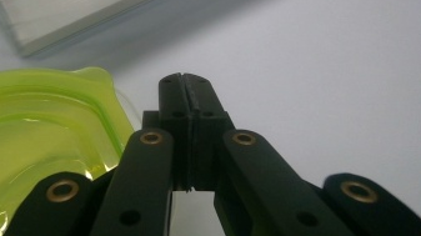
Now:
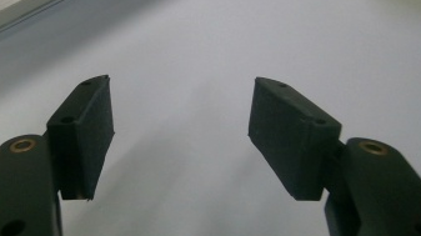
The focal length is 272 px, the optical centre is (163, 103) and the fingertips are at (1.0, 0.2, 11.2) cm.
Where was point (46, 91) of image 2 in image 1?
[128, 89]
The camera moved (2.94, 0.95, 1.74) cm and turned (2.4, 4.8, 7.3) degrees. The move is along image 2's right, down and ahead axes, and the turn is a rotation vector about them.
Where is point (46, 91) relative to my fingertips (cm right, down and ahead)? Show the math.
Match in image 1: (128, 89)
Lens distortion: small
With the camera's turn undone = (128, 89) rotated by (-2.4, -4.8, -7.3) degrees = (104, 106)
Shift in x = 104 − 46 = 58 px
Pixels from centre = 104 − 163 = -59 px
Depth = (focal length × move right − pixels from centre × move ahead) ÷ shift = (272 × 2.94 − (-59) × 1.74) ÷ 58 = (799.68 − (-102.66)) ÷ 58 = 902.34 ÷ 58 = 15.6 cm
Right of the camera = (x − centre x) × depth ÷ focal length = (46 − 163) × 15.6 ÷ 272 = -6.7 cm
Down from the camera = (y − centre y) × depth ÷ focal length = (91 − 103) × 15.6 ÷ 272 = -0.7 cm
From the fingertips = (right, down, depth) − fingertips = (-6.7, -0.7, 15.6) − (1.0, 0.2, 11.2) = (-7.7, -0.9, 4.4) cm
Is that point where the fingertips would close? no
